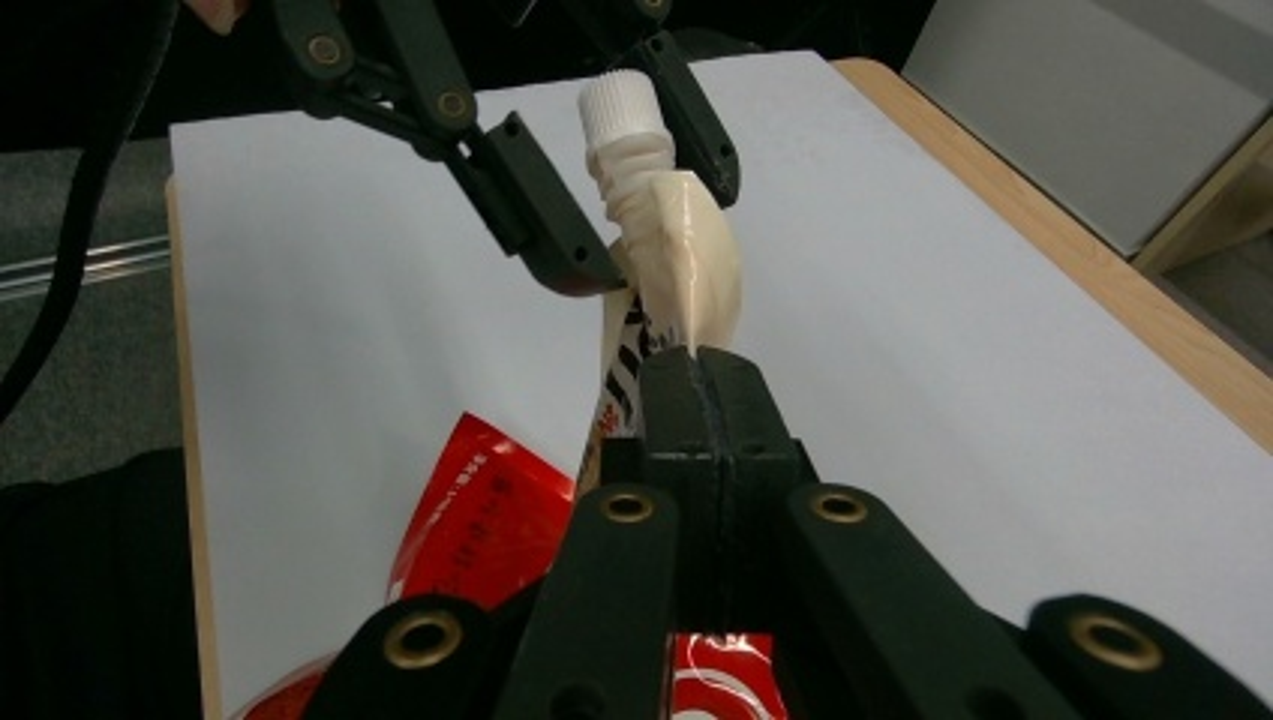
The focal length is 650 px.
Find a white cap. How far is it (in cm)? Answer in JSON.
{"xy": [619, 112], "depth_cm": 11.8}
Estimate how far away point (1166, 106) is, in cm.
119.9
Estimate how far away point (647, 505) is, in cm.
6.9
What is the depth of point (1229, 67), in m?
1.107
